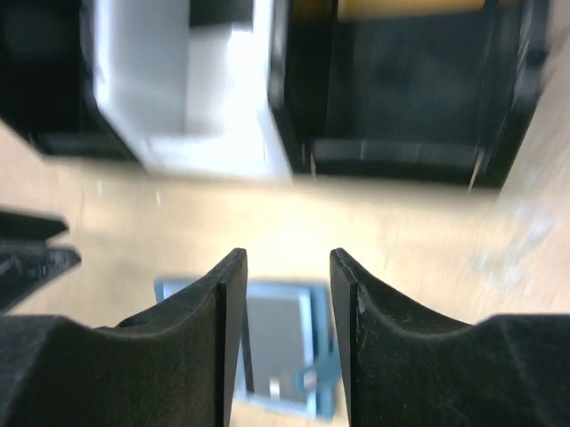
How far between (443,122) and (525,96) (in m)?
0.079

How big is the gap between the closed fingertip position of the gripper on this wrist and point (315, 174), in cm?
9.0

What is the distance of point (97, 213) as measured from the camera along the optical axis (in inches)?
13.30

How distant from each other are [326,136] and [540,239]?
0.149 metres

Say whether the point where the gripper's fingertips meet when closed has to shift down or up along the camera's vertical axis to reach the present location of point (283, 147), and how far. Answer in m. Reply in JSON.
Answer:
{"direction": "up", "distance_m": 0.058}

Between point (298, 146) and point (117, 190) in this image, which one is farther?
point (117, 190)

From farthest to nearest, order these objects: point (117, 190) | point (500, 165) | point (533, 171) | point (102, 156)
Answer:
point (117, 190) → point (102, 156) → point (533, 171) → point (500, 165)

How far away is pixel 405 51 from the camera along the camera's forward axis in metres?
0.224

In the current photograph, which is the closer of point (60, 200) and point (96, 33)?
point (96, 33)

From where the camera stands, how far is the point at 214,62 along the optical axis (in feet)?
0.896

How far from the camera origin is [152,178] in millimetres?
309

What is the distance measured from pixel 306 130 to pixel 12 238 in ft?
0.736

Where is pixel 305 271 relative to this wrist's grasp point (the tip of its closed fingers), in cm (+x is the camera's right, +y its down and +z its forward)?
(1.2, 2.5, 11.5)

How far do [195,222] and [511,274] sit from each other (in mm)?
235

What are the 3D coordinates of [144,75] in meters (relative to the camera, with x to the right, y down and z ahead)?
(-0.103, -0.100, 0.243)

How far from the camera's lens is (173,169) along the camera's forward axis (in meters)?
0.262

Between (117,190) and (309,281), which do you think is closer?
(309,281)

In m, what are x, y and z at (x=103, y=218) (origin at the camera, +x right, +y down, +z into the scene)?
(-0.181, 0.000, 0.335)

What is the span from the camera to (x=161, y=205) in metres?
0.308

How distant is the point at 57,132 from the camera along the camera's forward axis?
304 mm

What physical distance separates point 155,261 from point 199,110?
0.461 ft

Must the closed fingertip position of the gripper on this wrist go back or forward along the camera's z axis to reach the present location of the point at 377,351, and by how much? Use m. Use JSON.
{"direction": "back", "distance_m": 0.080}

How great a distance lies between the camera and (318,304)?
0.254m

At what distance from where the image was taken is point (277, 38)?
6.86 inches

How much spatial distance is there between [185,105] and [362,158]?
0.549 ft

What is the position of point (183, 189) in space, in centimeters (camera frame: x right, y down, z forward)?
(-9.2, -2.4, 29.8)

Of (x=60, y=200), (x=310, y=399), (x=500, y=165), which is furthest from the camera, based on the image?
(x=60, y=200)
